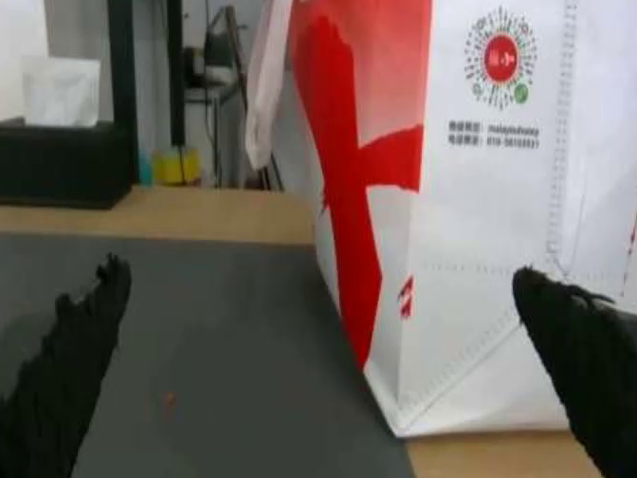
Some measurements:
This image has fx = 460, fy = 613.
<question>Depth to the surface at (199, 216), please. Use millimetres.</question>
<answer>722</answer>
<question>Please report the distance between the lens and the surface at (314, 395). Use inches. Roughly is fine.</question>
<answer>15</answer>
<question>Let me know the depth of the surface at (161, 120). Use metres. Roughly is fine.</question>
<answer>1.44</answer>
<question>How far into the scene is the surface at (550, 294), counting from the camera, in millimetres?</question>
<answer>110</answer>
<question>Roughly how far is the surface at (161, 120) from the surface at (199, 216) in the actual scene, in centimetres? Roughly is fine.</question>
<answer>82</answer>
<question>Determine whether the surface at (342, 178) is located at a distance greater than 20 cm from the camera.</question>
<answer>Yes.</answer>
